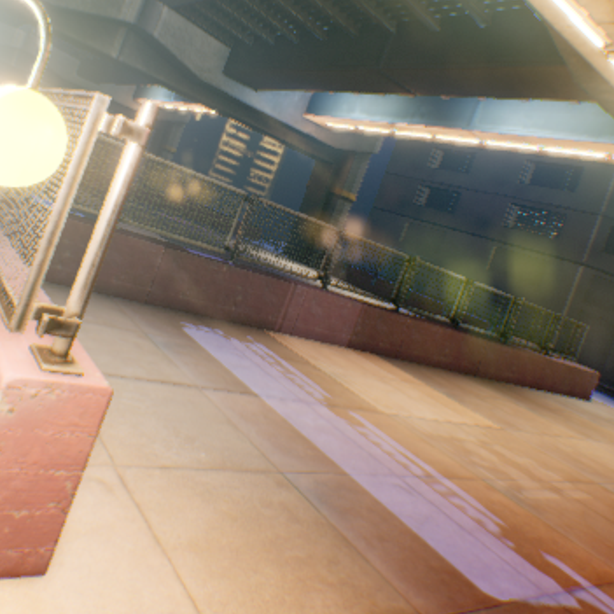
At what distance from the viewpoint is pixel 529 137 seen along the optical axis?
19588 millimetres

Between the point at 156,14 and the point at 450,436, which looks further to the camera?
the point at 156,14

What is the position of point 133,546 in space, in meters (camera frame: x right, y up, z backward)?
(-0.96, -1.26, -3.23)

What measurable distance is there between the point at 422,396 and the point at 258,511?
628 cm

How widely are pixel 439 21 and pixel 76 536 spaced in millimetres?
16972

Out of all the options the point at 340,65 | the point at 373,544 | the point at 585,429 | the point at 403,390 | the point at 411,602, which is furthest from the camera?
the point at 340,65

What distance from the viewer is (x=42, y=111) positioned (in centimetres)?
137

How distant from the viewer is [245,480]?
450 cm

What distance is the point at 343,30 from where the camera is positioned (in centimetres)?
1837

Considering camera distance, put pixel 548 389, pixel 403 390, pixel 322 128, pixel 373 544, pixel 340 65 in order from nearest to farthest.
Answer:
pixel 373 544 → pixel 403 390 → pixel 548 389 → pixel 340 65 → pixel 322 128

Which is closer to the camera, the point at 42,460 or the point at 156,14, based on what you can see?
the point at 42,460

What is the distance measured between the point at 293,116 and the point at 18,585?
1108 inches

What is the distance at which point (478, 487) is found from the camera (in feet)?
21.7

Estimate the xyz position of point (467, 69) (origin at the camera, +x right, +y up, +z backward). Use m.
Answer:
(4.42, 6.65, -15.07)

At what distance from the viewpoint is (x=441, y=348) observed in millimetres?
13655

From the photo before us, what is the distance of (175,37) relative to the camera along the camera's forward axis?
75.8 ft

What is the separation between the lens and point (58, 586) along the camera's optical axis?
8.97 feet

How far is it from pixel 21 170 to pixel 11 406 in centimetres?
135

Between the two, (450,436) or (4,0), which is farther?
(4,0)

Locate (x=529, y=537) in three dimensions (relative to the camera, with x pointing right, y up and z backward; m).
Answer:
(1.98, -2.01, -5.81)

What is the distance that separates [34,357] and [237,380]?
13.9ft

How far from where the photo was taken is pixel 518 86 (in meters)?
15.2

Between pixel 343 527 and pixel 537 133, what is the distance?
60.1 ft
